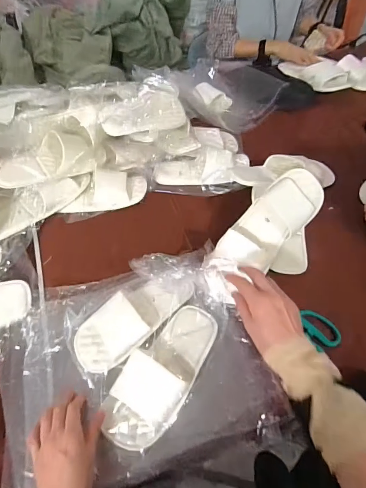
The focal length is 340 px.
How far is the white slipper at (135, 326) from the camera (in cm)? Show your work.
Edge pixels: (85, 372), (185, 280)
Physical span across the view ≈ 23.1 cm
Span in pixels = √((185 − 85)² + (372 − 280)²) = 136 px
Depth = focal length × physical span ÷ span in pixels = 340 × 23.1 ÷ 136 = 57.8 cm
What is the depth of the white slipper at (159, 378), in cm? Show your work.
Edge pixels: (199, 307), (118, 446)
Physical span across the view ≈ 24.4 cm
Span in pixels = √((199 − 118)² + (446 − 307)²) = 161 px
Depth = focal length × physical span ÷ span in pixels = 340 × 24.4 ÷ 161 = 51.5 cm
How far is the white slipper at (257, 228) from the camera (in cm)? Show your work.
Edge pixels: (312, 174), (211, 295)
Physical span across the view ≈ 30.2 cm
Span in pixels = √((312 − 211)² + (295 − 174)²) = 158 px
Depth = focal length × physical span ÷ span in pixels = 340 × 30.2 ÷ 158 = 65.0 cm
